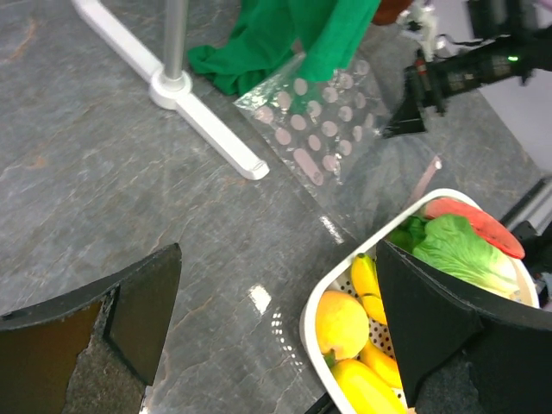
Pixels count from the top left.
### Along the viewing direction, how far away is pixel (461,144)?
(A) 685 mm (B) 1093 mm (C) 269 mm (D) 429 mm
(A) 685 mm

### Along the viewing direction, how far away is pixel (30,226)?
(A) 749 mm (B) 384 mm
(B) 384 mm

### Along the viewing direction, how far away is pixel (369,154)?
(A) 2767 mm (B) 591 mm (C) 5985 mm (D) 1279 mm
(B) 591 mm

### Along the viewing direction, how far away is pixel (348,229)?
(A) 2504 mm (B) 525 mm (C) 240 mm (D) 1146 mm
(B) 525 mm

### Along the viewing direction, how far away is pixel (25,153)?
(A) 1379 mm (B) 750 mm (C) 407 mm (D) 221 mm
(C) 407 mm

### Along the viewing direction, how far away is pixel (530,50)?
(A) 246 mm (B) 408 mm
(B) 408 mm

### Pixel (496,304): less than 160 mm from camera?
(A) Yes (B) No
(A) Yes

